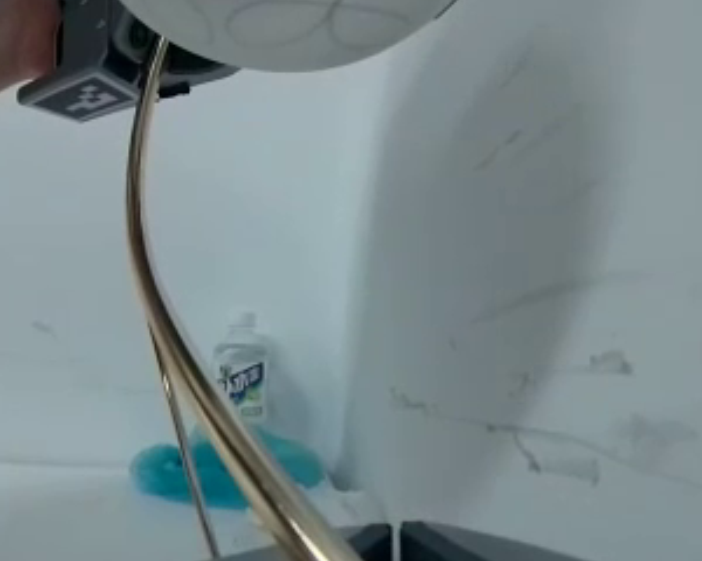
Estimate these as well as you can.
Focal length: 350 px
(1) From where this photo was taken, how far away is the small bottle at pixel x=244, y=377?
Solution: Roughly 0.393 metres.
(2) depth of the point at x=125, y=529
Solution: 0.219 metres from the camera.
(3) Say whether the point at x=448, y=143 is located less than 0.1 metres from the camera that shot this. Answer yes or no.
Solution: No
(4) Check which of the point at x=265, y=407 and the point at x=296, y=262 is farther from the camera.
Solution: The point at x=296, y=262 is farther.
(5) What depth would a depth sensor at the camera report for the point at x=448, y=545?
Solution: It's about 0.074 metres away.
